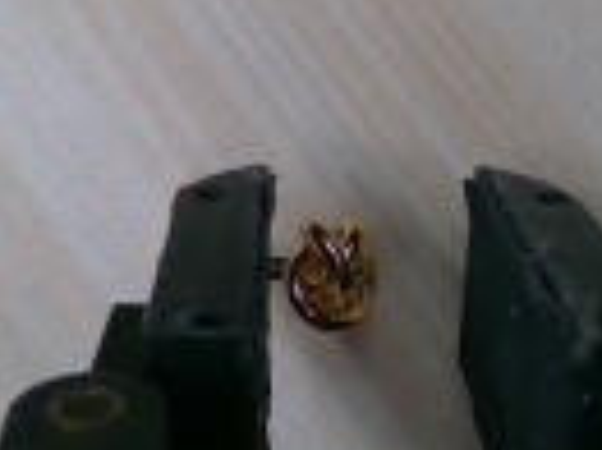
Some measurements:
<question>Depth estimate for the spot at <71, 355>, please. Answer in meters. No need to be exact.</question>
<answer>0.12</answer>
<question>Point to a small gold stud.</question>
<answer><333, 268></answer>
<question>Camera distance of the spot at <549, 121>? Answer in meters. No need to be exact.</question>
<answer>0.12</answer>
